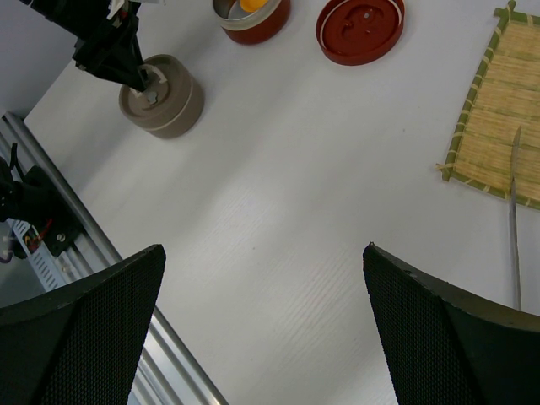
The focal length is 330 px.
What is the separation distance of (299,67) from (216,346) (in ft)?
1.312

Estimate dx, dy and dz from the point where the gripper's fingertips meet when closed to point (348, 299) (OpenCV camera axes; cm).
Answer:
(9.3, 8.7, 22.5)

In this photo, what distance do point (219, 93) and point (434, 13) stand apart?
1.035ft

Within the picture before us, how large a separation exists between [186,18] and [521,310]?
0.650 metres

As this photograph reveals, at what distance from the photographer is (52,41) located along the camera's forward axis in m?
0.705

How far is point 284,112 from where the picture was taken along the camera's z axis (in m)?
0.467

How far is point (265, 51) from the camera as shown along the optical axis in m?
0.507

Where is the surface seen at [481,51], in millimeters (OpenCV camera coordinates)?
(252, -183, 389)

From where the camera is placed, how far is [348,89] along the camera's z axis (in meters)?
0.440

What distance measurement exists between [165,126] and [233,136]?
10.4 cm

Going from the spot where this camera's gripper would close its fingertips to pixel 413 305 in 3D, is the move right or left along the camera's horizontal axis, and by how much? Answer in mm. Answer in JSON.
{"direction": "right", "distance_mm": 47}

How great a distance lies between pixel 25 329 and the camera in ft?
0.211

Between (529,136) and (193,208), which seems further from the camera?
(193,208)

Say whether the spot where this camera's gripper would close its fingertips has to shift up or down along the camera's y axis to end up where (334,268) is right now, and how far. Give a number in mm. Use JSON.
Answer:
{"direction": "down", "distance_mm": 54}

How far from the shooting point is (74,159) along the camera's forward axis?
0.608 m

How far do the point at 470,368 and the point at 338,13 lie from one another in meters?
0.505

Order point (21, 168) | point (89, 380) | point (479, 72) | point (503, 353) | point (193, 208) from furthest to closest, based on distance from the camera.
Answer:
point (21, 168)
point (193, 208)
point (479, 72)
point (89, 380)
point (503, 353)

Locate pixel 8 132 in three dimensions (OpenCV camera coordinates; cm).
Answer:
(-56.0, -15.7, 70.1)

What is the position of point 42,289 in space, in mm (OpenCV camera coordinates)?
(-380, 141, 546)

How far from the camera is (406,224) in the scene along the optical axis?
1.219 ft

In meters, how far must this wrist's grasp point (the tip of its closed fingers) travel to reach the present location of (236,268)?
0.294

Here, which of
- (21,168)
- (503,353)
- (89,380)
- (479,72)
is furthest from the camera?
(21,168)

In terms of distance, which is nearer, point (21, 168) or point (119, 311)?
point (119, 311)

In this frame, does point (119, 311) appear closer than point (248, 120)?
Yes

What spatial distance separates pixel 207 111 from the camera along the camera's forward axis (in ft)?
1.703

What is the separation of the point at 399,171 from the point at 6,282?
67.7 centimetres

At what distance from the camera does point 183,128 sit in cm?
51.4
